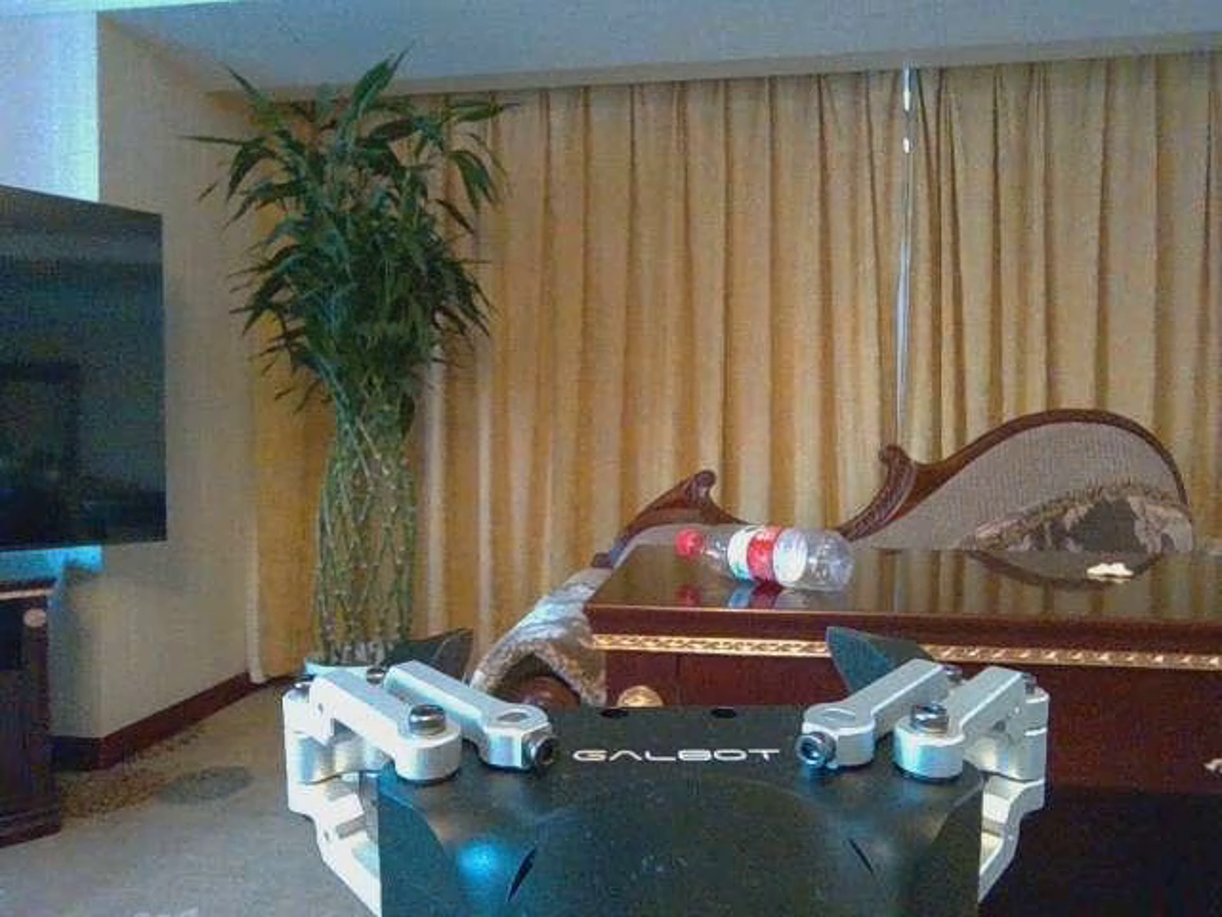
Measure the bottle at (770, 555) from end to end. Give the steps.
Real size ≈ 19.8 cm
Opposite edges: (677, 549), (853, 562)
Size in the image = √((853 - 677)² + (562 - 549)²) = 176 px
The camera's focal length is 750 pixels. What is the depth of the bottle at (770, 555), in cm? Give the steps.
Distance from the camera = focal length · real size / size in the image = 750 · 19.8 / 176 = 84.4 cm
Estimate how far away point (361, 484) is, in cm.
232.8
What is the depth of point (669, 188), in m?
2.812
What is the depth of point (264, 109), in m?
2.229
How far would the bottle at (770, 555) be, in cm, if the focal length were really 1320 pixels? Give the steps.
Distance from the camera = focal length · real size / size in the image = 1320 · 19.8 / 176 = 148.5 cm
